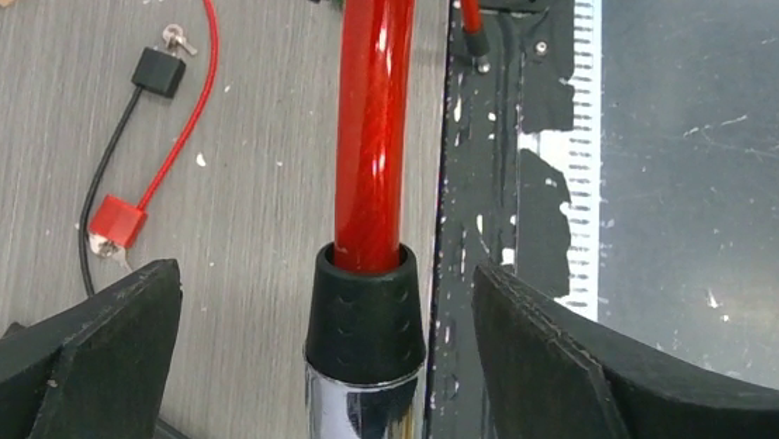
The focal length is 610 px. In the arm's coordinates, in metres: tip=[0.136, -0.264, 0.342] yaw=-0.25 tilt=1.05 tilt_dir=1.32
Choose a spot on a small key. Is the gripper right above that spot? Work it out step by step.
Small key: at (175, 35)
Spot straight below the gripper: (322, 271)
Offset right in the image ≈ -0.125 m
Offset up in the image ≈ 0.212 m
Image right, in the arm's axes = (cos(yaw), sin(yaw)) = (cos(-0.25), sin(-0.25)) = (0.969, -0.247)
Image up, in the arm's axes = (-sin(yaw), cos(yaw)) = (0.247, 0.969)
Move = offset right × image right + offset up × image up = -0.125 × (0.969, -0.247) + 0.212 × (0.247, 0.969) = (-0.069, 0.236) m
Target = tip + move = (0.136, -0.264) + (-0.069, 0.236) = (0.067, -0.028) m
Length of the move = √((-0.069)² + 0.236²) = 0.246 m
Lined up (within 0.02 m)? 0.246 ≥ 0.02, so no
